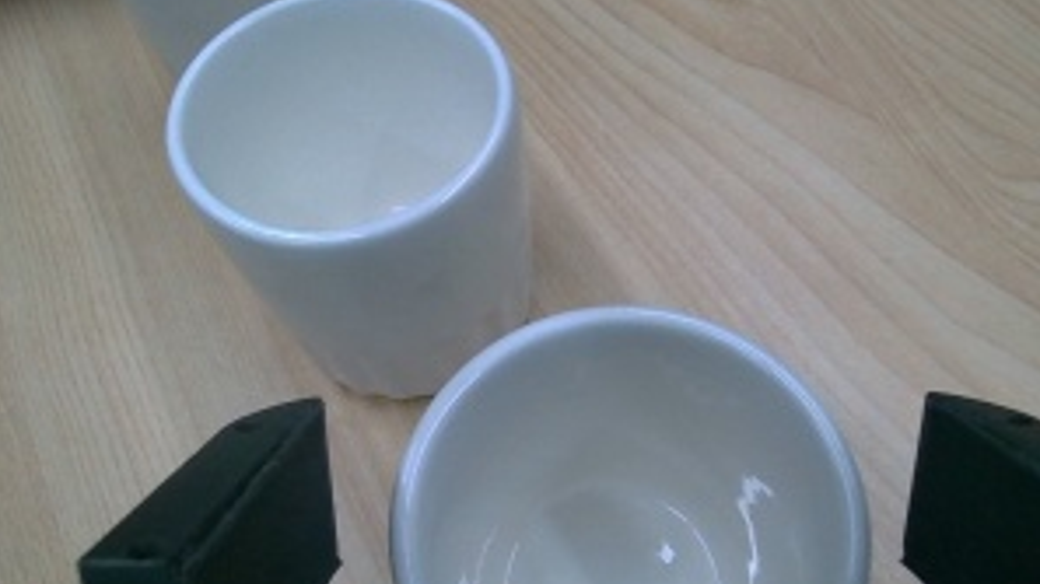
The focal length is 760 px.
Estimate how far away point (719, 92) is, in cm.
22.3
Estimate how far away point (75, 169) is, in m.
0.218
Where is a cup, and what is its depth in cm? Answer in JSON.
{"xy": [341, 127], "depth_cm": 16.9}
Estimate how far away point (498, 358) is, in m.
0.110
